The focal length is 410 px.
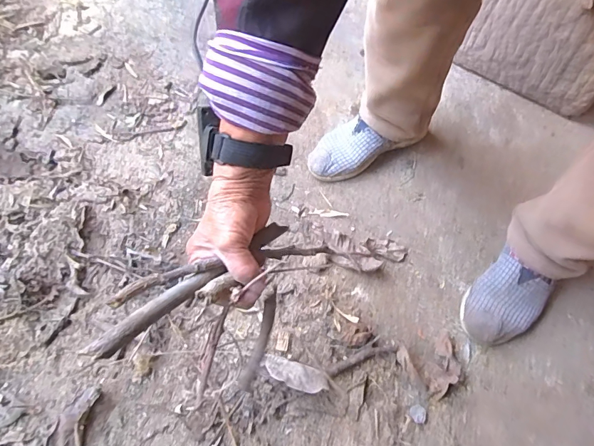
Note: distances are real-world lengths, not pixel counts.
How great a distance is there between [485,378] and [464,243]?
206 mm

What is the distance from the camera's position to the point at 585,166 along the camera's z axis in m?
0.49

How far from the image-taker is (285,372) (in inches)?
20.23

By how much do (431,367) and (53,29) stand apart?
3.218 feet

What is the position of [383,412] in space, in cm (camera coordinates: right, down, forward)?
(10.9, 23.9, 51.4)

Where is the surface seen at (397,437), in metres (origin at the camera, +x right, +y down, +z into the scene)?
(0.122, 0.261, 0.498)

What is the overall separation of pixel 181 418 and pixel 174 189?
1.142 feet

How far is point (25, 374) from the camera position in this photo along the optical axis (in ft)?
1.72

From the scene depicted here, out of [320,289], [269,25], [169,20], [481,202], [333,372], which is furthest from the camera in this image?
[169,20]

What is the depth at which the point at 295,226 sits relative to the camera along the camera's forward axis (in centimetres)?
65.8

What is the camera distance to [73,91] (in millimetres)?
787

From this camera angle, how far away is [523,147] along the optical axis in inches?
29.56

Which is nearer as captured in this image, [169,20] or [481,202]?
[481,202]

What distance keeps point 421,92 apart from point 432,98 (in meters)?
0.04

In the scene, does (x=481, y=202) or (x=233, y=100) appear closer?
(x=233, y=100)

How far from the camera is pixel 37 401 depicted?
511mm

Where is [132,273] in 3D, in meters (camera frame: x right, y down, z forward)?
(-0.238, 0.074, 0.589)

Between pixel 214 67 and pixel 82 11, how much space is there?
2.488ft

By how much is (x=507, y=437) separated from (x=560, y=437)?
0.07m

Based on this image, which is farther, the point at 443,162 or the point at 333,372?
the point at 443,162

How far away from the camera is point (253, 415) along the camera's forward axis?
0.51 meters

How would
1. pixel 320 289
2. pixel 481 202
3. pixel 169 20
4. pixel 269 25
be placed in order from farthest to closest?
pixel 169 20 > pixel 481 202 > pixel 320 289 > pixel 269 25

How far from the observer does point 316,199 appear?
2.243ft
